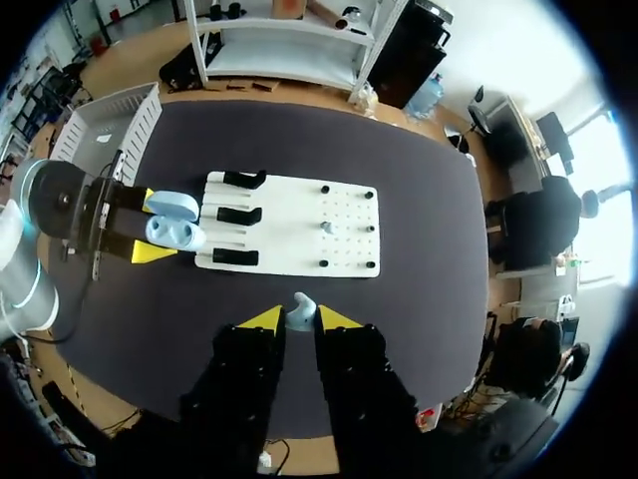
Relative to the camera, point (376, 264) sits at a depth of 33.9 cm.
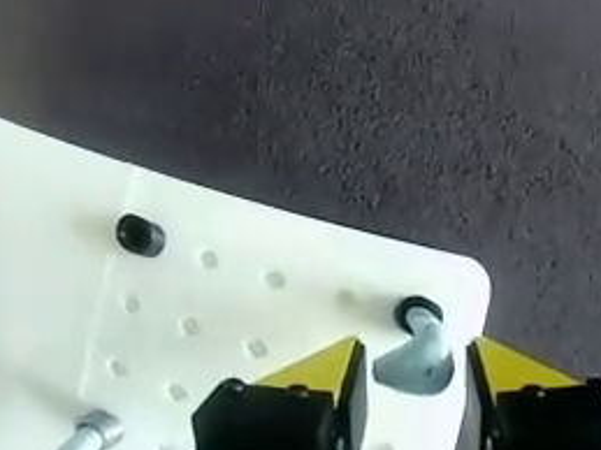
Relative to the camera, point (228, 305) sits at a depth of 13.9 cm.
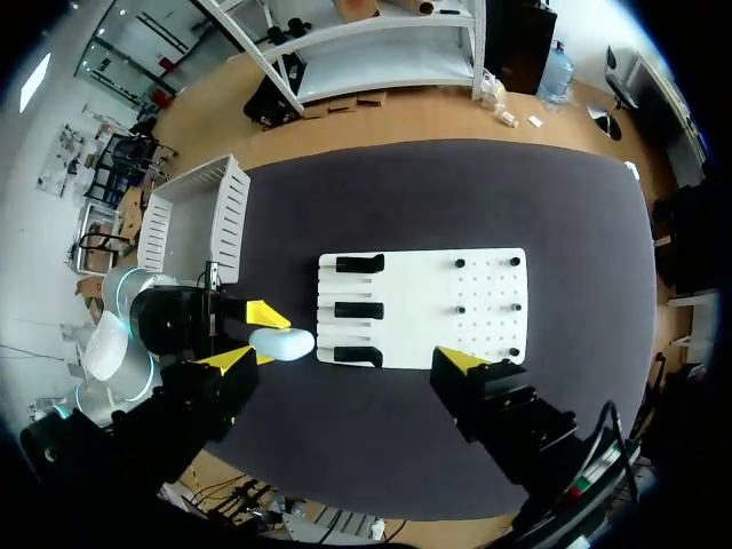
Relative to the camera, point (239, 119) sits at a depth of 160.8 cm.
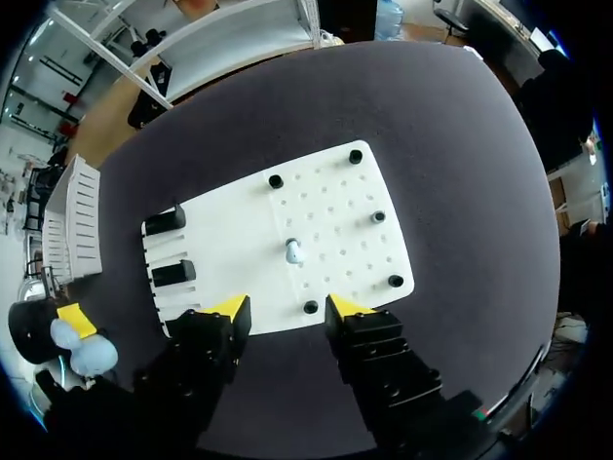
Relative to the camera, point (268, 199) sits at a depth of 19.8 cm.
